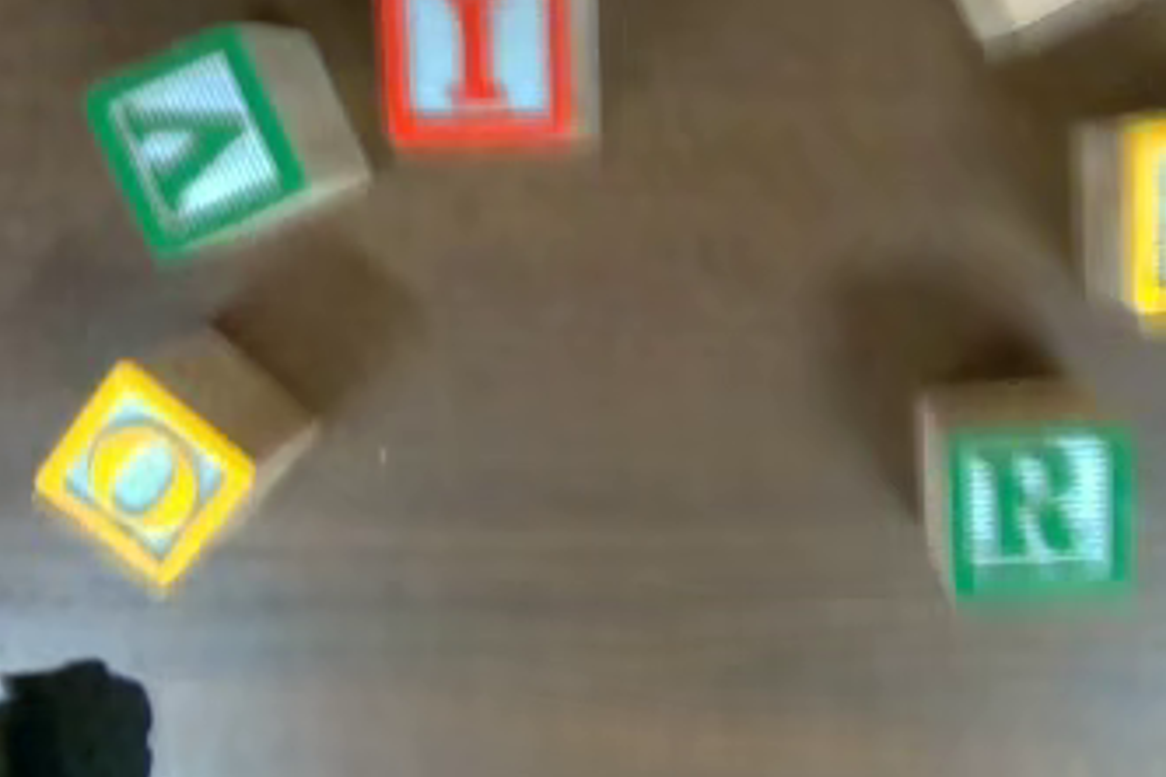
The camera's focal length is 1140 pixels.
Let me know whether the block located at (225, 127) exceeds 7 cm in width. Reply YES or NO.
NO
